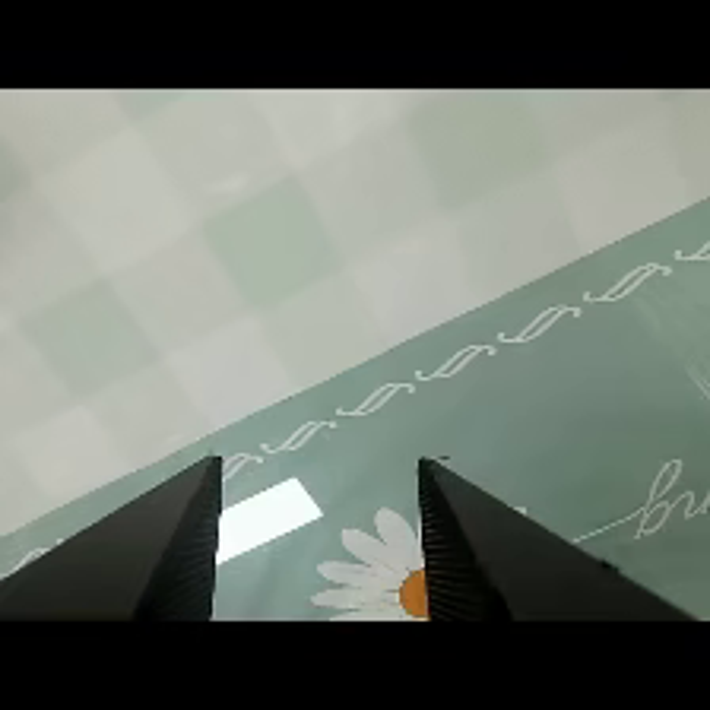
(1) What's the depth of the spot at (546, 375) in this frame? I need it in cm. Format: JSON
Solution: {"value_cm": 30.8}
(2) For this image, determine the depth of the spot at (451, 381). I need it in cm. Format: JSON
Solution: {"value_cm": 30.6}
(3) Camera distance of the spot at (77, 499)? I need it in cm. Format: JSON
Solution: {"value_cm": 32.7}
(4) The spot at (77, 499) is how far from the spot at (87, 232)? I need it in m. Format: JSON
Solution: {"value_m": 0.122}
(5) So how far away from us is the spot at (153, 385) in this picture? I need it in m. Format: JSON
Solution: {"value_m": 0.300}
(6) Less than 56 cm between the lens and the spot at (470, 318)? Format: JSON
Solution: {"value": true}
